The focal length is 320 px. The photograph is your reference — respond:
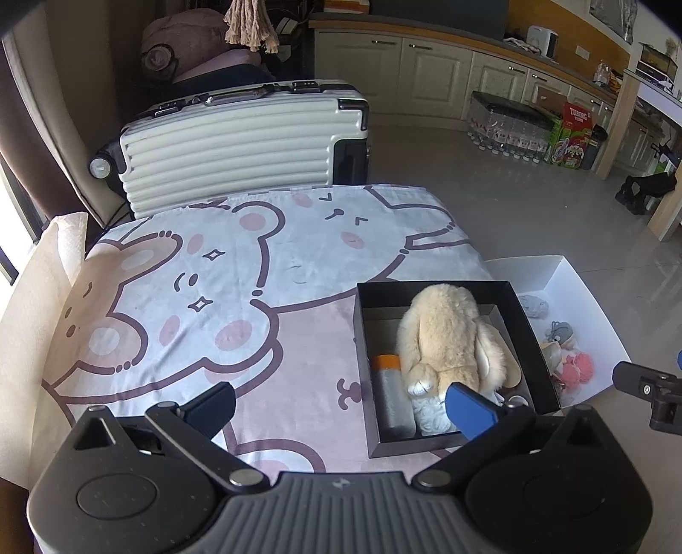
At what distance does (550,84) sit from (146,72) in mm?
1814

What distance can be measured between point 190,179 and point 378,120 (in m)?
1.08

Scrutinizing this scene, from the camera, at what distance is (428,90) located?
3.796ft

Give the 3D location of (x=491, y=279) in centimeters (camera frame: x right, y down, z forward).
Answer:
(24.3, -5.3, 47.1)

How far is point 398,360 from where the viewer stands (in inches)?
12.80

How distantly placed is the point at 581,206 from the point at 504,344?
3.818ft

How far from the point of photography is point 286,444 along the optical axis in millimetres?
308

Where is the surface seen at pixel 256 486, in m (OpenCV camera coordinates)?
(-0.018, 0.037, 0.059)

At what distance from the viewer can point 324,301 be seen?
424 mm

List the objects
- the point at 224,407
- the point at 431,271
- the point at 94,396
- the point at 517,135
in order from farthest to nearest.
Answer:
the point at 517,135
the point at 431,271
the point at 94,396
the point at 224,407

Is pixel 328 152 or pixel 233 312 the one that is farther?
pixel 328 152

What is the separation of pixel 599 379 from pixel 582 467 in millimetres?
684

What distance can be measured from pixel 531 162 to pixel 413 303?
4.665 ft

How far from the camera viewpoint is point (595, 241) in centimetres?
87.0

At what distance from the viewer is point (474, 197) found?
0.95m

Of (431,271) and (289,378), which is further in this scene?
(431,271)

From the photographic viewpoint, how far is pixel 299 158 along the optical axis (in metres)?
0.54

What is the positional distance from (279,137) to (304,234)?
0.19m

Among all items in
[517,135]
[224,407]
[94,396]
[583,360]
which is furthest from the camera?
[517,135]

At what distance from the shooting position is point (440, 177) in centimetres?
101.4

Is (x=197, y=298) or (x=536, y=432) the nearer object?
(x=536, y=432)

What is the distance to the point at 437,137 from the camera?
4.139 ft

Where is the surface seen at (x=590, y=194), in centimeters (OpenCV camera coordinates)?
(123.2, -58.0, 112.6)
